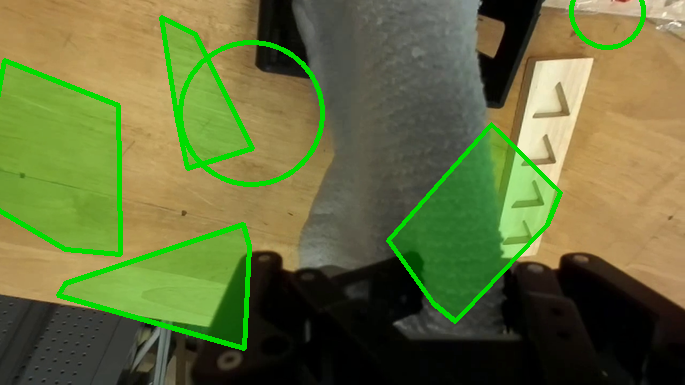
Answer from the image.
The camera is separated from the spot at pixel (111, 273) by 40.5cm.
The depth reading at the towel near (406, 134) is 13.2cm.
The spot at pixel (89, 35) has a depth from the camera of 29.2cm.
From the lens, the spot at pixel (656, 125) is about 39.2cm away.
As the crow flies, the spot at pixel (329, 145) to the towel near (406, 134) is 23.2cm.
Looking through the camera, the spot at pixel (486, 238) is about 12.8cm away.
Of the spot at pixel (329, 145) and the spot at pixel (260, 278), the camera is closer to the spot at pixel (260, 278).
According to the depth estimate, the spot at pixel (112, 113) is 32.3cm from the camera.
